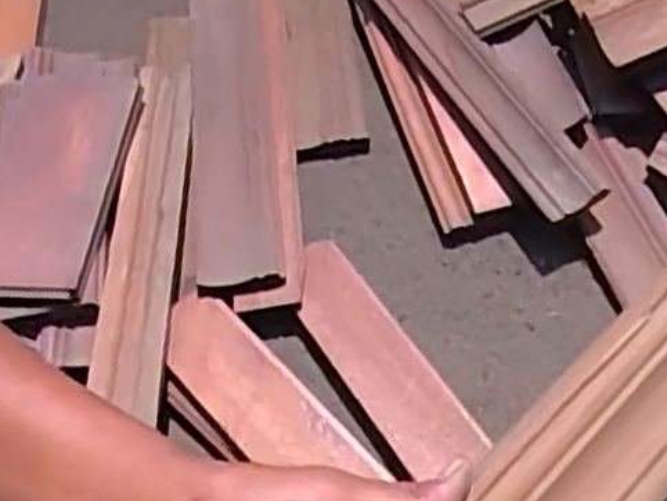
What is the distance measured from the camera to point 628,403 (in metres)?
0.407

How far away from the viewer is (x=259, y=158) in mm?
782

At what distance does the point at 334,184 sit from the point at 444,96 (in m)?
0.119

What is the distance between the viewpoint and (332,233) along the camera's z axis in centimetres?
78.7

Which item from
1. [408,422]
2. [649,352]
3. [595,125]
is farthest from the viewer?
[595,125]

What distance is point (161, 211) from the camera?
73.9 cm

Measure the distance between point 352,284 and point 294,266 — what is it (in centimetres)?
4.5

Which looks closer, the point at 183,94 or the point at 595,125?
the point at 595,125

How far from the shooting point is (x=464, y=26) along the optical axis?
79.4cm

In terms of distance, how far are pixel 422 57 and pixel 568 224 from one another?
0.190 meters

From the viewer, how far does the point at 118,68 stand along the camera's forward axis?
87.1cm

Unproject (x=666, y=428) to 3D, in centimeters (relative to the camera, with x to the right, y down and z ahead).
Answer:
(13.8, 7.3, 40.5)

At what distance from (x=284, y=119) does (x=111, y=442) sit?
1.400 feet

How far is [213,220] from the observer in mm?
745

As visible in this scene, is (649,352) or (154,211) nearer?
(649,352)

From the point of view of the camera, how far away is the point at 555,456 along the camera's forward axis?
40.3cm

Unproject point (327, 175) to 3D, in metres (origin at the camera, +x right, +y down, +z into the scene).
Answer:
(-0.005, -0.064, 0.819)

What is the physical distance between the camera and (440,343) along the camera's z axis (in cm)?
71.3

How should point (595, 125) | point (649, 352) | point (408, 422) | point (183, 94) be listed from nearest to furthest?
1. point (649, 352)
2. point (408, 422)
3. point (595, 125)
4. point (183, 94)

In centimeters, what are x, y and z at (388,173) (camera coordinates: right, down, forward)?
(4.5, -6.4, 79.8)

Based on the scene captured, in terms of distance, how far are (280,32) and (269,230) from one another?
20.7 cm

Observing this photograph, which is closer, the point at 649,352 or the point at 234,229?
the point at 649,352

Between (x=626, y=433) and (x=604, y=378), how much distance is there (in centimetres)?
2.4
